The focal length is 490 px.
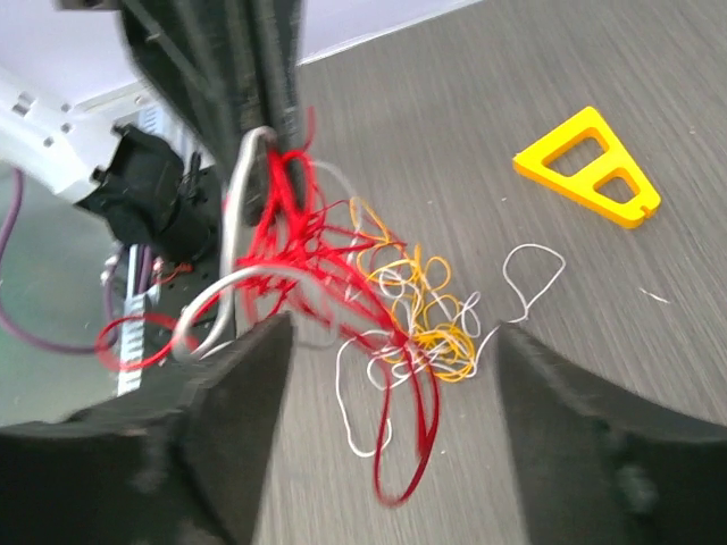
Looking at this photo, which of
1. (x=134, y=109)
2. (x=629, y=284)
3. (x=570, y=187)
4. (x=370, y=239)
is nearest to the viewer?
(x=629, y=284)

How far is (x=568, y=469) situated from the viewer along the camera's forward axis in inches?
3.24

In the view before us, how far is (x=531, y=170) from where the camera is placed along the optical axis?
45.8 centimetres

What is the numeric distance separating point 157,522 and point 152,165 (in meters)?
0.43

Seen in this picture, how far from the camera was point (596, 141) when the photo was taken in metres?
0.46

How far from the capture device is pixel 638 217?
0.40 meters

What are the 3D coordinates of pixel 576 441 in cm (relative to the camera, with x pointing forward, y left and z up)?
(7.9, -3.6, -2.8)

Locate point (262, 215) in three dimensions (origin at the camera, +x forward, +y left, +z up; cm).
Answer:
(15.5, 3.1, 1.8)

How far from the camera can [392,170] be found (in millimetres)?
526

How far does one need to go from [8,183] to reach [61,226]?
15.0 centimetres

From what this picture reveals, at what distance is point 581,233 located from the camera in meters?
0.43

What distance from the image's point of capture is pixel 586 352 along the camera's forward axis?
1.257 ft

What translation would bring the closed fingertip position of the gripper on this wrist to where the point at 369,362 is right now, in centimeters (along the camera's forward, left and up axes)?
(28.9, 0.2, -6.3)

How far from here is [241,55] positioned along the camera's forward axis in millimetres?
136

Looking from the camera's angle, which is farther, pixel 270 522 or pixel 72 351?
pixel 72 351

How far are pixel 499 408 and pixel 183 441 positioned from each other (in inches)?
13.63

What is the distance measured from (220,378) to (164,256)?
0.46 metres

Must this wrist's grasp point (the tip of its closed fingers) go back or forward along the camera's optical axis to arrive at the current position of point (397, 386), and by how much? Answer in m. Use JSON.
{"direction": "forward", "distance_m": 0.271}

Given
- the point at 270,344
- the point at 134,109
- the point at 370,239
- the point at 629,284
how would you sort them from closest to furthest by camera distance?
the point at 270,344
the point at 629,284
the point at 370,239
the point at 134,109

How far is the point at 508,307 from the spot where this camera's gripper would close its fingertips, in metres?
0.30

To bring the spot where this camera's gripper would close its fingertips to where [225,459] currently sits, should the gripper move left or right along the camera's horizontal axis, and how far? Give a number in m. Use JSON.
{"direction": "left", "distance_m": 0.035}

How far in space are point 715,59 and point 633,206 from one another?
206 millimetres

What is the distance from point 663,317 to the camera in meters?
0.38

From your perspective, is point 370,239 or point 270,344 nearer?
point 270,344

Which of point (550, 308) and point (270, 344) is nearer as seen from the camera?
point (270, 344)

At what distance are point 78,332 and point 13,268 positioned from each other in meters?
0.16

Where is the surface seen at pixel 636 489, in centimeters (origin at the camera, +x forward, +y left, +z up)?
(5.8, -3.4, -2.7)
